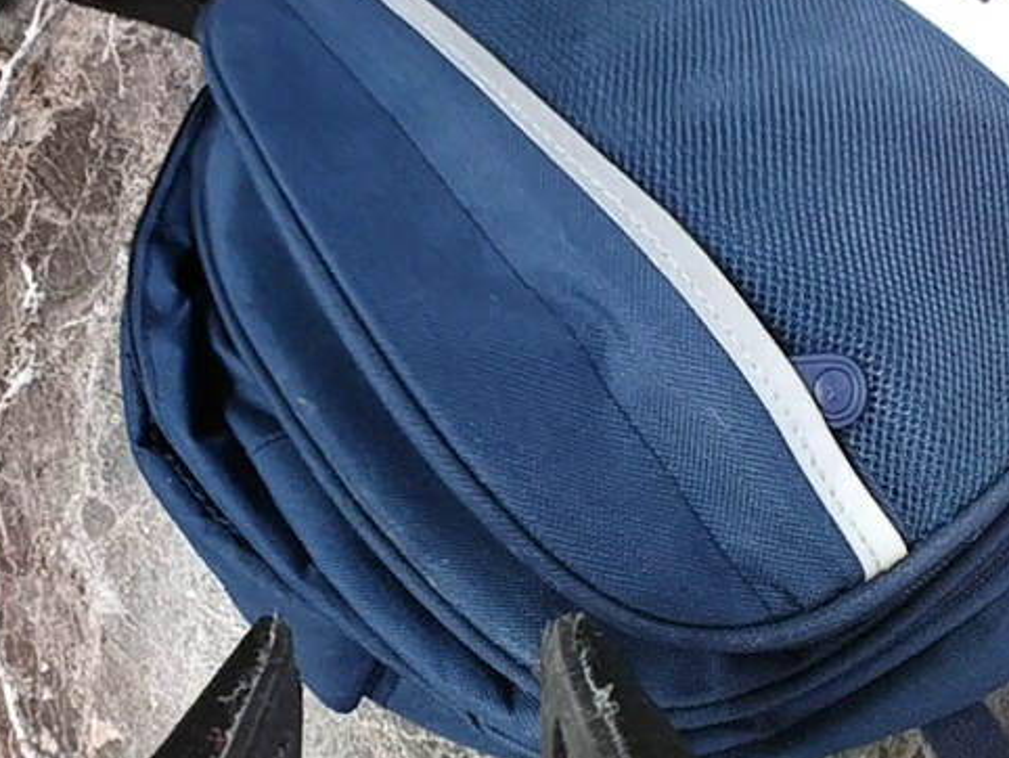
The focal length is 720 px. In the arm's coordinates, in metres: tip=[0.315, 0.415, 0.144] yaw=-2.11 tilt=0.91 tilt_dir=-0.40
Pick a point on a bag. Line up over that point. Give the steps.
Bag: at (622, 248)
Spot straight below the gripper: (464, 642)
Error right in the picture ~ 0.036 m
Error up in the picture ~ 0.070 m
Picture right, in the arm's axes = (cos(yaw), sin(yaw)) = (cos(-2.11), sin(-2.11)) = (-0.513, -0.858)
Picture up, in the arm's axes = (-sin(yaw), cos(yaw)) = (0.858, -0.513)
Move = error right * picture right + error up * picture up = 0.036 * (-0.513, -0.858) + 0.070 * (0.858, -0.513) = (0.042, -0.067) m
Target = tip + move = (0.315, 0.415) + (0.042, -0.067) = (0.357, 0.348) m
Length of the move = sqrt(0.042**2 + (-0.067)**2) = 0.079 m
Lined up before the move (within 0.02 m)? 0.079 >= 0.02, so no
